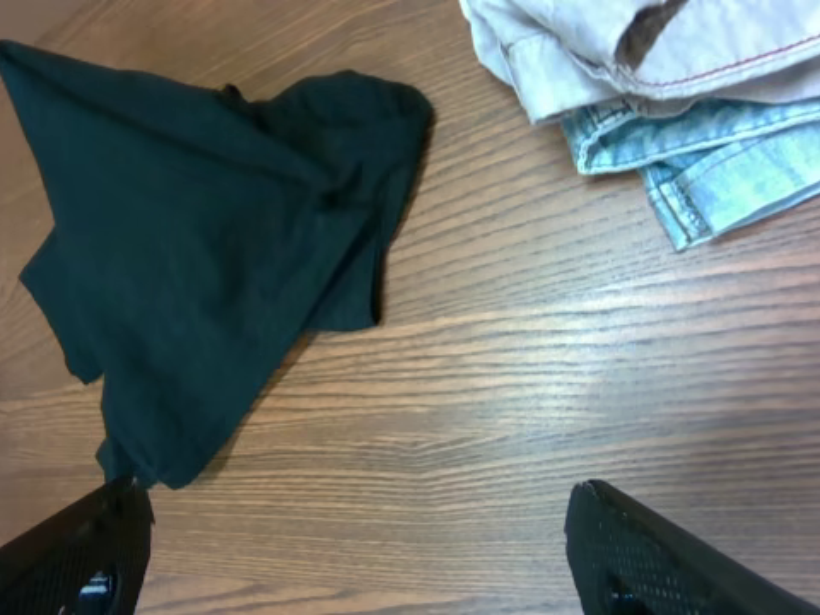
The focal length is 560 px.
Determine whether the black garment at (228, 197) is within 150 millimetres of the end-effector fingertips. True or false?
false
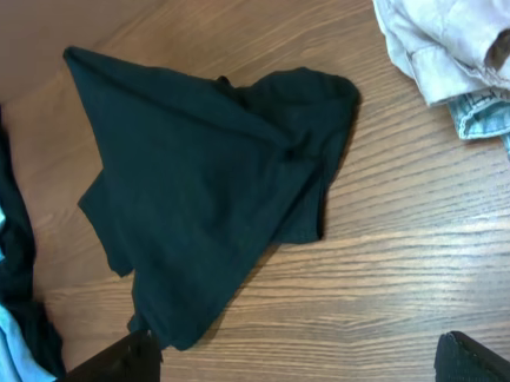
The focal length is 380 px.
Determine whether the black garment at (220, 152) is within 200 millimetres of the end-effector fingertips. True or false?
false
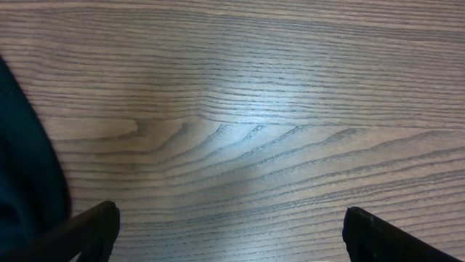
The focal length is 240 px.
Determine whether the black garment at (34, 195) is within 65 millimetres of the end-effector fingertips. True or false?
false
